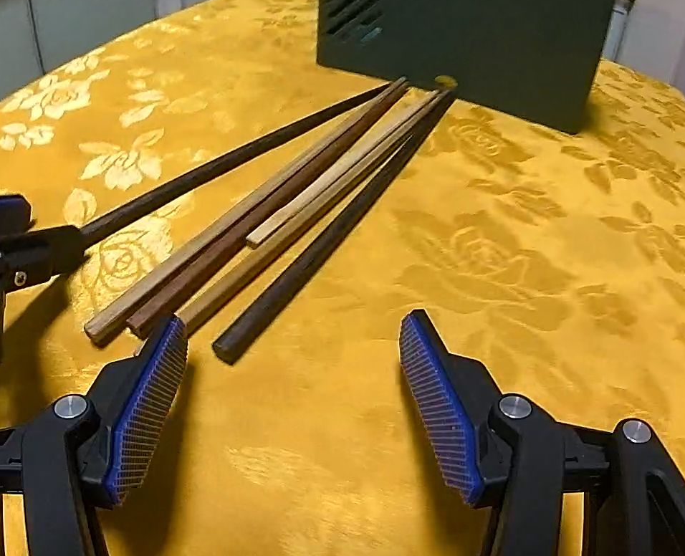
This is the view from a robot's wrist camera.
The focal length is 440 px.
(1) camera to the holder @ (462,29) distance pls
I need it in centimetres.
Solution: Approx. 25 cm.
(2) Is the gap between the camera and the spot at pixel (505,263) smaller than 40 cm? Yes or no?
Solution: Yes.
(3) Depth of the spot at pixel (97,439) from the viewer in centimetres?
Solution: Approx. 7 cm.
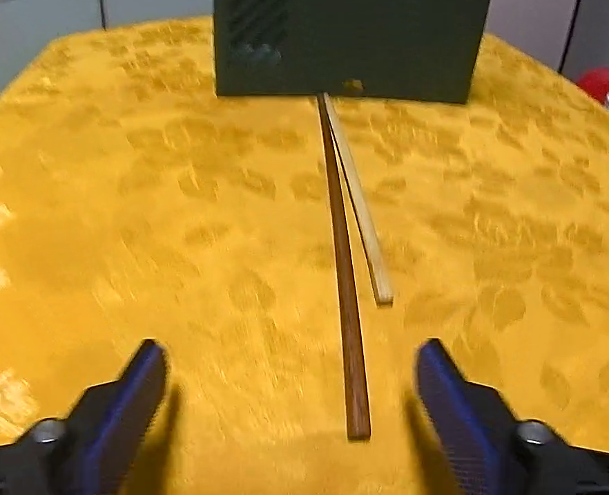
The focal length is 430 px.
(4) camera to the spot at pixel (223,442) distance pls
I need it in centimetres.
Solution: Approx. 12 cm.
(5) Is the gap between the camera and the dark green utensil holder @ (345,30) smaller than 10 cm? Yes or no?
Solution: No.
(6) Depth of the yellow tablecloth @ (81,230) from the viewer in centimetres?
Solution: Approx. 19 cm.
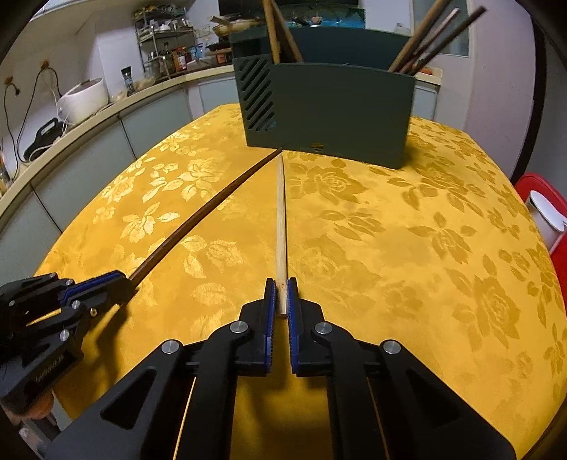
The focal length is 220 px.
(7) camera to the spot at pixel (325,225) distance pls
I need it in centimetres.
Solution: Approx. 17 cm.
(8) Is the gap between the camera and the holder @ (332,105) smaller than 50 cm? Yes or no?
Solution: Yes.
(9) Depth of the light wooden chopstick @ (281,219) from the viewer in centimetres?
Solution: Approx. 18 cm.
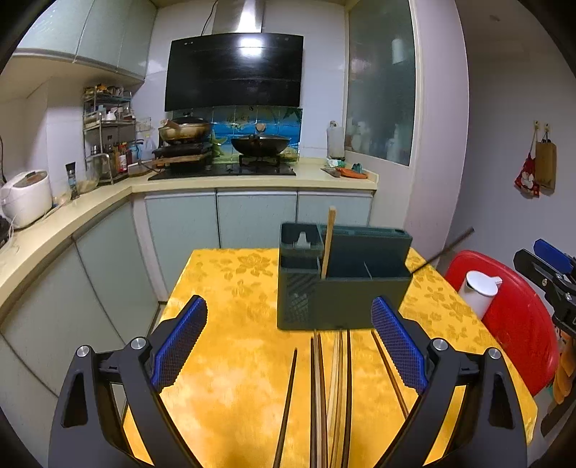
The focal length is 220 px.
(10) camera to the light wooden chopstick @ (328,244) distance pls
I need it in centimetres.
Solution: Approx. 27 cm.
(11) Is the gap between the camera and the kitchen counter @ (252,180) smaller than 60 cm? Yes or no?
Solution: No.
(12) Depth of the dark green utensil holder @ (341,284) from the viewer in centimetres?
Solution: Approx. 30 cm.
